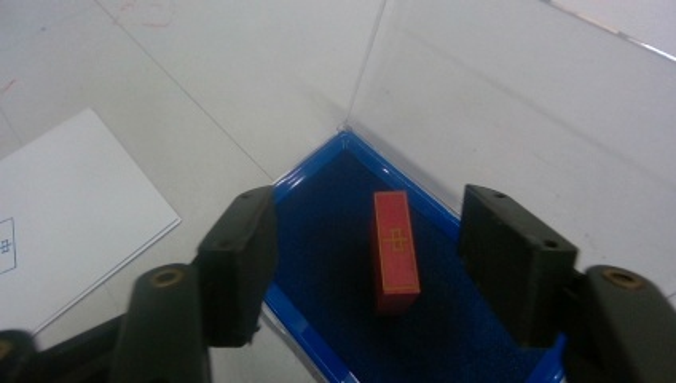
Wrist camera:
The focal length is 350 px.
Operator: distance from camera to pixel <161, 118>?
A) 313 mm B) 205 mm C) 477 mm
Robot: B) 205 mm
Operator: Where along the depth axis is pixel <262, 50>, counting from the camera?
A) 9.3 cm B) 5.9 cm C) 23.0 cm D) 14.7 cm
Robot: C) 23.0 cm
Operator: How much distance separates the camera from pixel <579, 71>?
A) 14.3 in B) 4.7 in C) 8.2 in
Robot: C) 8.2 in
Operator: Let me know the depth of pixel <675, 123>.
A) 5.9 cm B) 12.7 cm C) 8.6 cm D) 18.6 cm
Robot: D) 18.6 cm
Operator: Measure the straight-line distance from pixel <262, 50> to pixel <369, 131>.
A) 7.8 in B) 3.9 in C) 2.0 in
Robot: B) 3.9 in
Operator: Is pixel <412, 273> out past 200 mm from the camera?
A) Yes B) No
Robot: B) No
